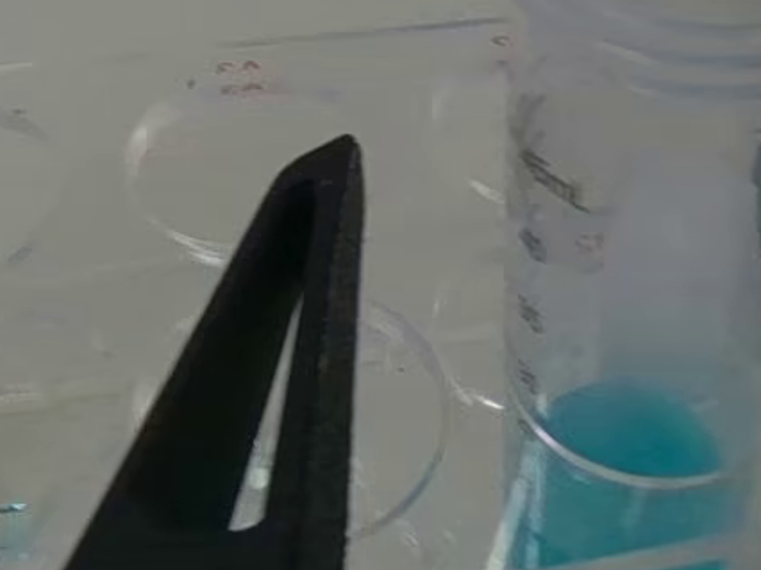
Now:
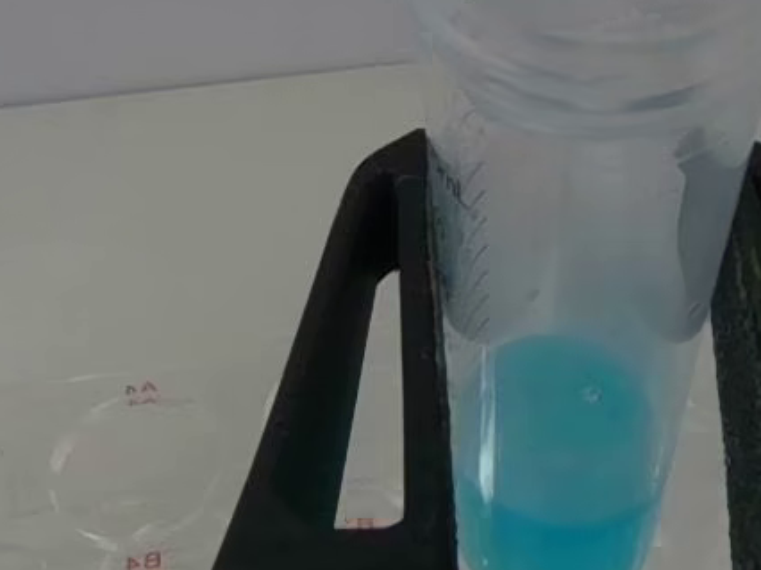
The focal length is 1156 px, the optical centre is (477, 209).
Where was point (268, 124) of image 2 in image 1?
out of view
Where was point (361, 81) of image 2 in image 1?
out of view
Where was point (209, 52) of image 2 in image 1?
out of view
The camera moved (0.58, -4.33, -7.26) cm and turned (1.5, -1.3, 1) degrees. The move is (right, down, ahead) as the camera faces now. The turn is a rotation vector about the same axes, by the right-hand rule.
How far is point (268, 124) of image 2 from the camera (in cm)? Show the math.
Match in image 1: out of view, so can't triangulate
Estimated depth ≈ 38.4 cm
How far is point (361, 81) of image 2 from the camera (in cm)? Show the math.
Match in image 1: out of view, so can't triangulate
Estimated depth ≈ 40.1 cm
